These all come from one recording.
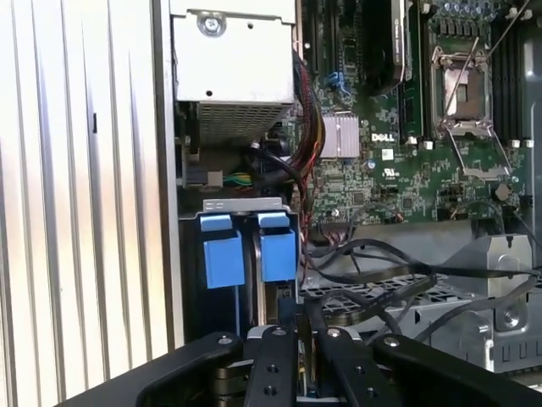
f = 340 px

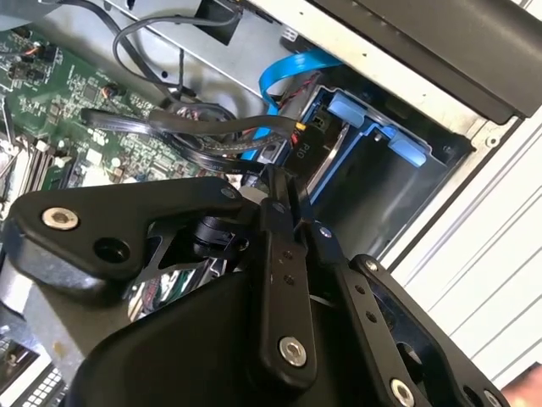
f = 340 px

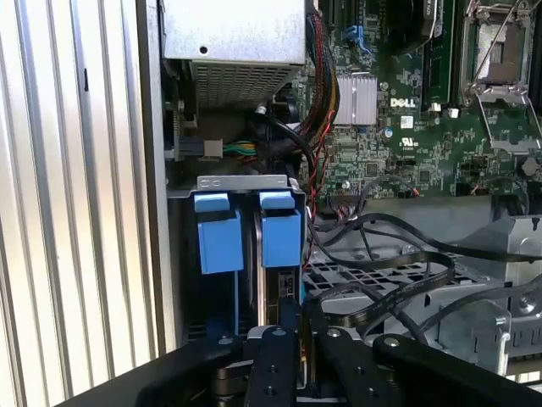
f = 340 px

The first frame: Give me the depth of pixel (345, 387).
Around 77 mm
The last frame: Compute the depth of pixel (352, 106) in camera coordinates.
Around 303 mm
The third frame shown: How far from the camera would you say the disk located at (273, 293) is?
Around 180 mm
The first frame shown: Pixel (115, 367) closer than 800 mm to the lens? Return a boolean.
True
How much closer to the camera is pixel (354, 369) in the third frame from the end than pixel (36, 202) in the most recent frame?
201 mm
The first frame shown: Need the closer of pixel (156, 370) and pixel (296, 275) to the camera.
Pixel (156, 370)
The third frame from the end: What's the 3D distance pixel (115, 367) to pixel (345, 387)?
Around 308 mm
